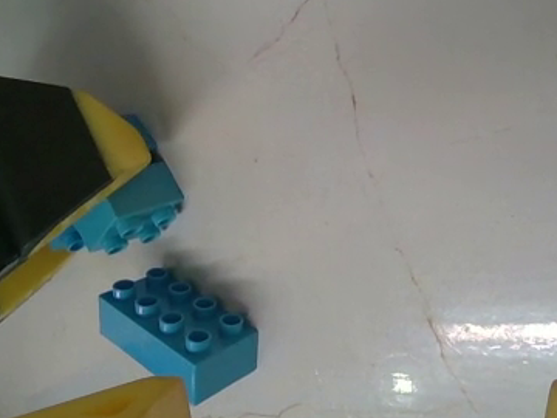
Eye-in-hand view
The approach-axis offset between the TCP and the blue lego located at 174,328 is 0.114 metres.
The off-center distance of the blue lego located at 174,328 from the gripper centerline is 0.073 metres to the left.
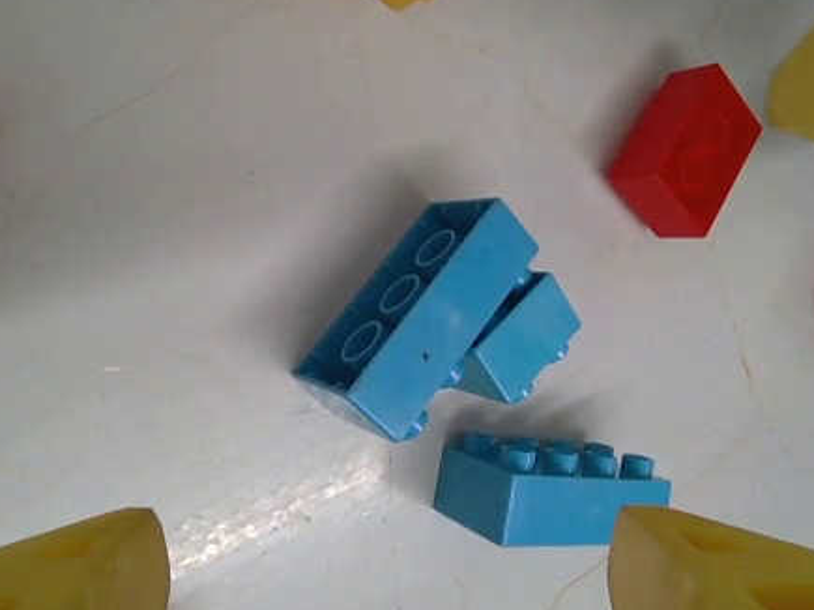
The approach-axis offset between the TCP and the blue lego located at 526,493 is 0.079 metres.
The off-center distance of the blue brick located at 534,324 from the gripper centerline is 0.039 metres to the right.
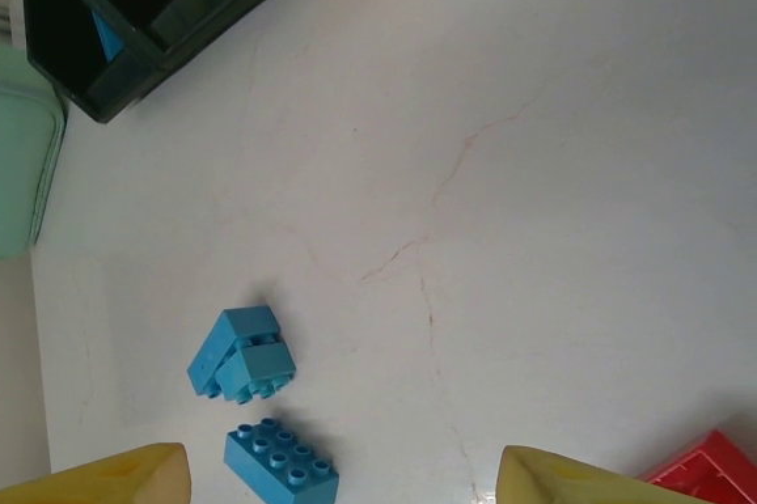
The approach-axis offset between the TCP and the blue lego located at 296,482 is 0.117 metres.
The off-center distance of the red lego located at 710,471 from the gripper centerline is 0.101 metres to the right.
